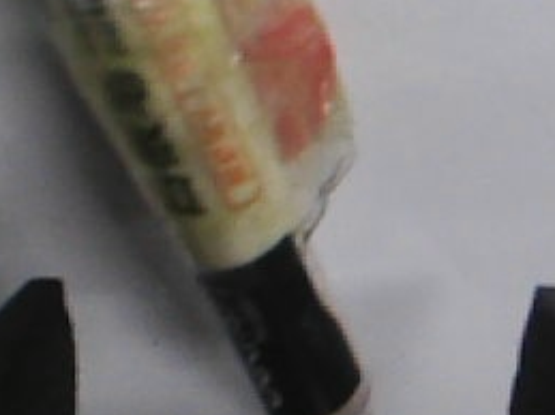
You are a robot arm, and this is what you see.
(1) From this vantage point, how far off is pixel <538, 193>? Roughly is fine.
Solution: 0.16 metres
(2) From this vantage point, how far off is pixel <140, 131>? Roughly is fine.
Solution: 0.12 metres
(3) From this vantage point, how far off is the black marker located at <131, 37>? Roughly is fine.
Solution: 0.11 metres
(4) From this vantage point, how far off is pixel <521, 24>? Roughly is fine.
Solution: 0.15 metres
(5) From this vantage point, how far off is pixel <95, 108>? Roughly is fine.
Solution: 0.12 metres
